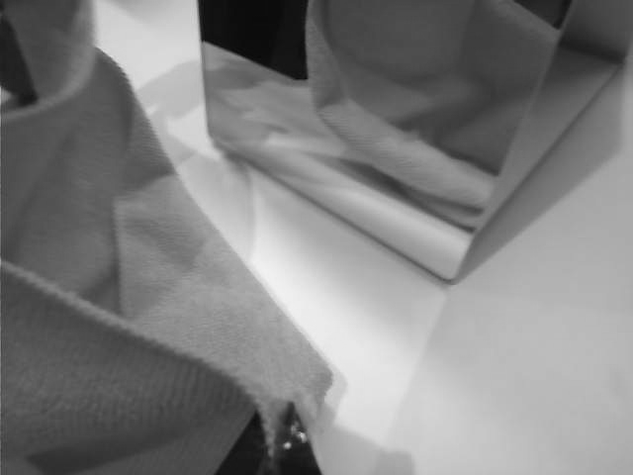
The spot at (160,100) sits 35 cm from the camera.
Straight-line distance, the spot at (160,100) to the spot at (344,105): 20 cm.
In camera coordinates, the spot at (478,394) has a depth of 20 cm.
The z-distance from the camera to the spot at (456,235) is 21 cm.
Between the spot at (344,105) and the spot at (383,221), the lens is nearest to the spot at (344,105).
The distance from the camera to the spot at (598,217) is 25 cm.
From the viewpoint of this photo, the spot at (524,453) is 19 cm away.
